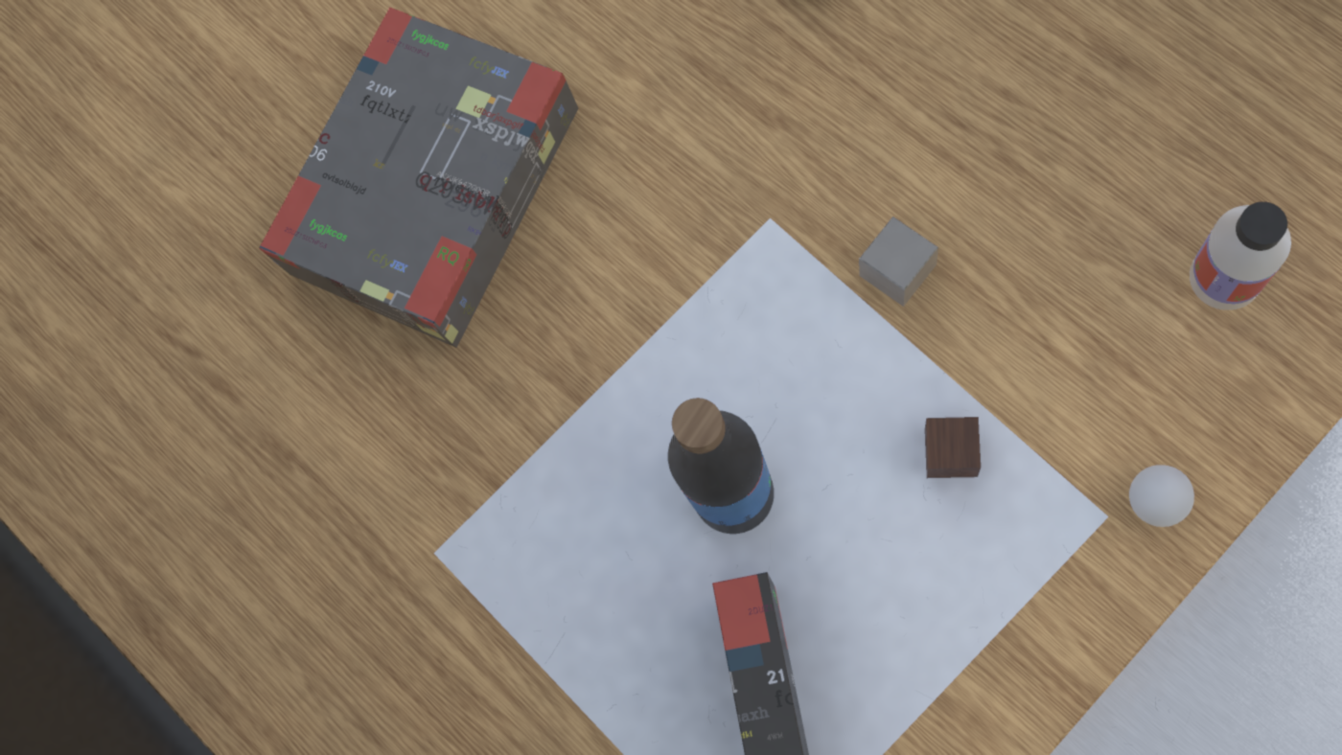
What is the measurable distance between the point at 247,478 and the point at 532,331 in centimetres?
24.7

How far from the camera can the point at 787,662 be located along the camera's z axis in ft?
3.288

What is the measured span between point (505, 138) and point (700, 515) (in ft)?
1.051

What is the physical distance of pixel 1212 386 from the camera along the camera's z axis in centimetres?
106.4

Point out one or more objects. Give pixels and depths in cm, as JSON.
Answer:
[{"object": "ball", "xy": [1161, 495], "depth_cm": 100.8}]

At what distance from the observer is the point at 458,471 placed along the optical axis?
112.3cm

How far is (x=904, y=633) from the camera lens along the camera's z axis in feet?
3.436

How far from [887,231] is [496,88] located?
0.316m

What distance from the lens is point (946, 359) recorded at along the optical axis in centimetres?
109.5

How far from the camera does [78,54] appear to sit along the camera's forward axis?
1.262 metres

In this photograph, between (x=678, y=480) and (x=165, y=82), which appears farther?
(x=165, y=82)

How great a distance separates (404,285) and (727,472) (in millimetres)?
316

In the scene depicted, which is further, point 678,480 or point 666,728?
point 666,728

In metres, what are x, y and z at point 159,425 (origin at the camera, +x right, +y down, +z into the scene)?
(-0.402, 0.038, 1.165)

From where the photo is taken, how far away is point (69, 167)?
1.235m

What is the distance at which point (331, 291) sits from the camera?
1.167m

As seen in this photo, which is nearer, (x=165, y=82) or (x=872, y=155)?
(x=872, y=155)

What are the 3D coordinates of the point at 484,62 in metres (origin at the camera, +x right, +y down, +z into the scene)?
(-0.143, -0.241, 1.136)
